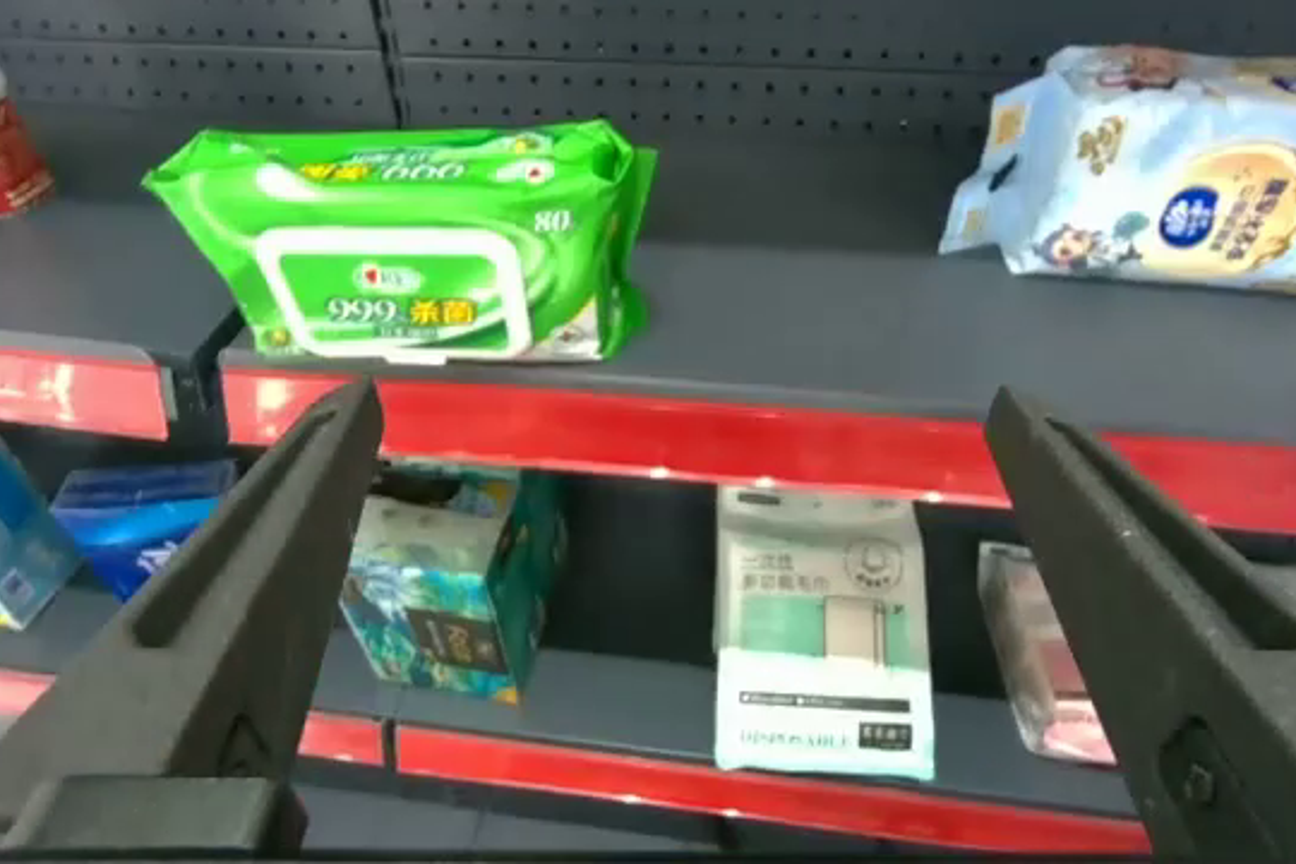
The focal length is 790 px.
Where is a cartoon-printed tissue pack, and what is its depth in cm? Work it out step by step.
Location: (1208, 166)
Opposite edges: (1169, 278), (1180, 50)
Size in the image = √((1180 - 1169)² + (278 - 50)²) = 228 px
Physical size ≈ 11.2 cm
Distance from the camera = focal length × physical size / size in the image = 790 × 11.2 / 228 = 38.8 cm
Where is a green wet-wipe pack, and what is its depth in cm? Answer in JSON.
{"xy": [404, 241], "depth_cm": 33.0}
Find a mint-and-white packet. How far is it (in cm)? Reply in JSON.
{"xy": [826, 630], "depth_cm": 63.9}
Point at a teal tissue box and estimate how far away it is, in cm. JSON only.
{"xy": [440, 589], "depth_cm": 57.6}
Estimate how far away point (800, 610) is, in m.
0.645
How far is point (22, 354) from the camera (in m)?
0.414
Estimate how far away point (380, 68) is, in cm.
59.7
